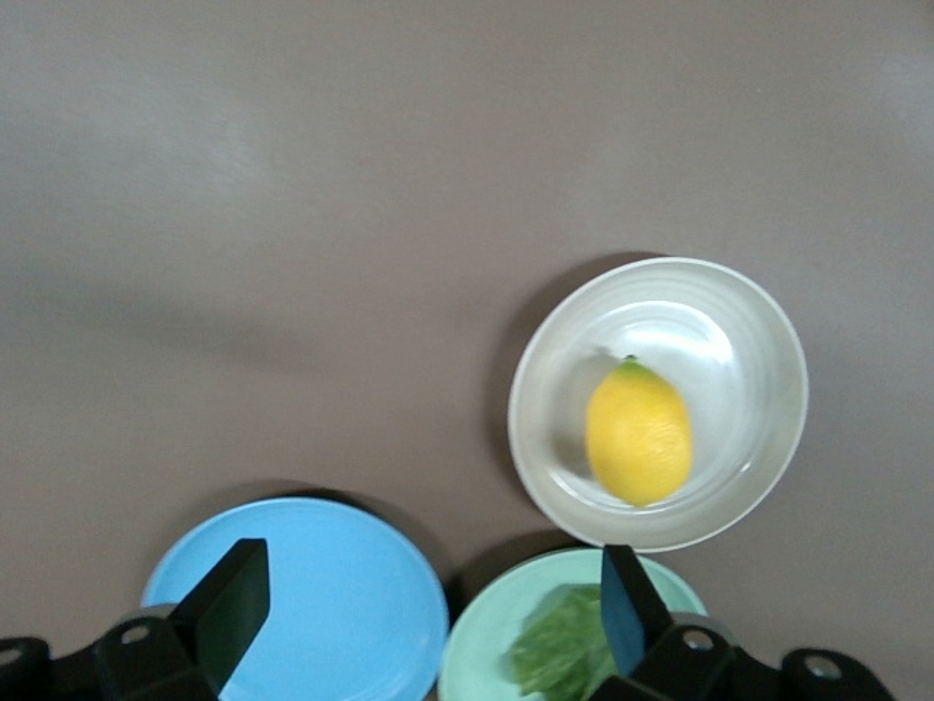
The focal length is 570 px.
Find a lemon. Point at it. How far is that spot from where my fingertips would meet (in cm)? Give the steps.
Where the fingertips would meet: at (436, 570), depth ≈ 16.4 cm
Lemon: at (637, 441), depth ≈ 32.8 cm
Forward = object depth − fingertip depth = 32.8 − 16.4 = 16.4 cm
Right of the fingertips ≈ 10.6 cm
Down from the fingertips ≈ -1.3 cm
Straight-line distance = √(forward² + right² + down²) = √(16.4² + 10.6² + (-1.3)²) = 19.6 cm
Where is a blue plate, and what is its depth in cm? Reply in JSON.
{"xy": [355, 628], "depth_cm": 39.3}
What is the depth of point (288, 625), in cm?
38.9
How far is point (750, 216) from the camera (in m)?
0.365
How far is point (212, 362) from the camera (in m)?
0.355
